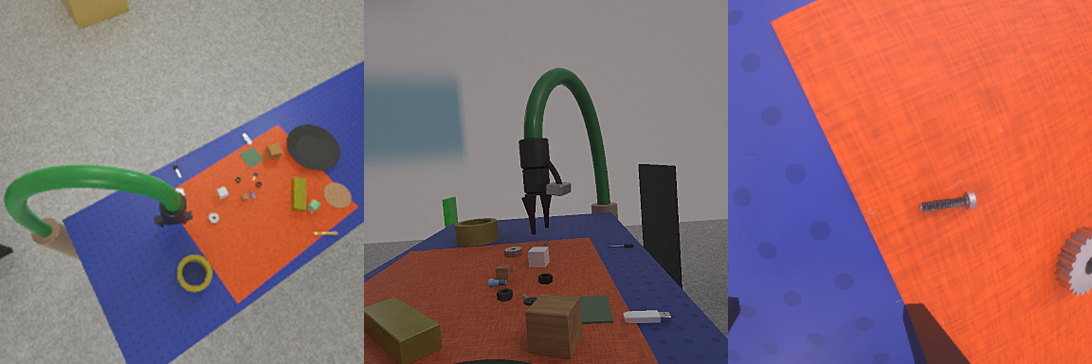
- What is the distance between the camera and the gear at (1078, 257)? Tell me briefly.
- I'd estimate 12.2 centimeters.
- From the camera, how far is the bolt at (944, 203)? Tell me briefly.
- Approximately 10.9 centimeters.
- The spot at (914, 135): less than 6 centimeters from camera?
- No
